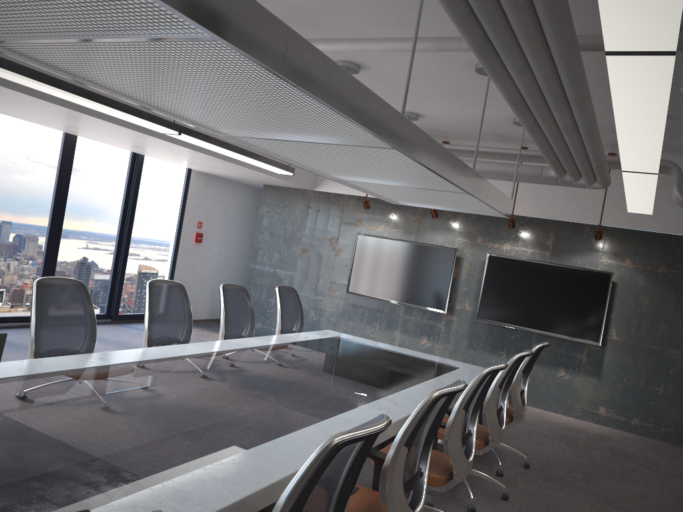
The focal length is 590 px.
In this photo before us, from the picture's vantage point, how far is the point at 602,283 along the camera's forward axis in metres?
7.55

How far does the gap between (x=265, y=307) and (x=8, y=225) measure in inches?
162

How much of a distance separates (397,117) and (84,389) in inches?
86.8

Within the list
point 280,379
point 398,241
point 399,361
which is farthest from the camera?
point 398,241

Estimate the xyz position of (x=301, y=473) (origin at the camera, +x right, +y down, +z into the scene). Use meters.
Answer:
(-0.12, 0.62, 1.69)

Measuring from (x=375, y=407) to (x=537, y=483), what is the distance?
220cm

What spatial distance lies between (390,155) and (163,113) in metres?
1.42

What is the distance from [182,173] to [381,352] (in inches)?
214

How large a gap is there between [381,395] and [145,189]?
6.30m

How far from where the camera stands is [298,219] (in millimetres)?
9799

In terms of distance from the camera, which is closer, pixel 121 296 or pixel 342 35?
pixel 342 35

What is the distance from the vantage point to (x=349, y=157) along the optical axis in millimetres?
4154

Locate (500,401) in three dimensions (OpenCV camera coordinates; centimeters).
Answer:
(124, 113, 460)

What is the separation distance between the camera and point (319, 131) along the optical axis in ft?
11.0

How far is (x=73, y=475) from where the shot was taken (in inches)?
80.7

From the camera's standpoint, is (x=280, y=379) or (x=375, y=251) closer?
(x=280, y=379)

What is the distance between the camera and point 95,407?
2.77 metres

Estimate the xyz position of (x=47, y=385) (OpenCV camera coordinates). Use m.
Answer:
(-1.48, 0.65, 2.98)

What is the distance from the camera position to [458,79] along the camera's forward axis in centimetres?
532

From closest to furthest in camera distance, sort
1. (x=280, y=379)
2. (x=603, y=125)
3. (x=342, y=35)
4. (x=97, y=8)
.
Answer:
(x=97, y=8) → (x=280, y=379) → (x=342, y=35) → (x=603, y=125)

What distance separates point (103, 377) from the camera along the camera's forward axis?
3.30 metres

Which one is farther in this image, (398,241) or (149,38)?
(398,241)

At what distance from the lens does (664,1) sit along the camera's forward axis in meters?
1.54
